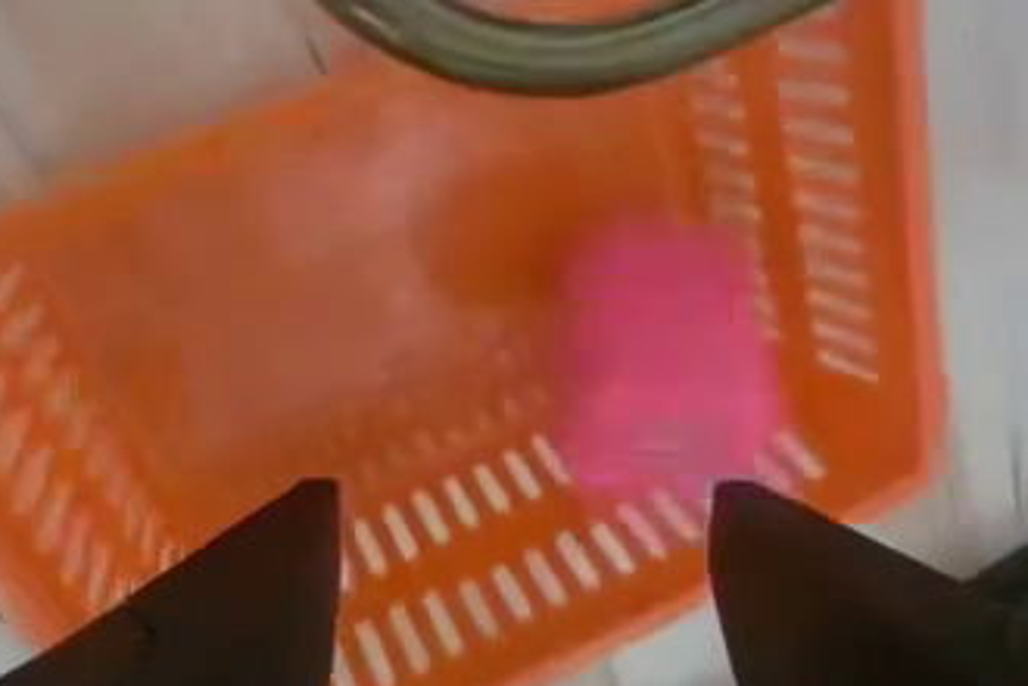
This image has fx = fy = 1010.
1. Camera-to-small pink-red block range?
[a] 38.0 centimeters
[b] 19.4 centimeters
[c] 9.9 centimeters
[d] 5.1 centimeters
b
2. how wide the small pink-red block is?
[a] 2.4 centimeters
[b] 4.2 centimeters
[c] 12.5 centimeters
[d] 7.3 centimeters
b
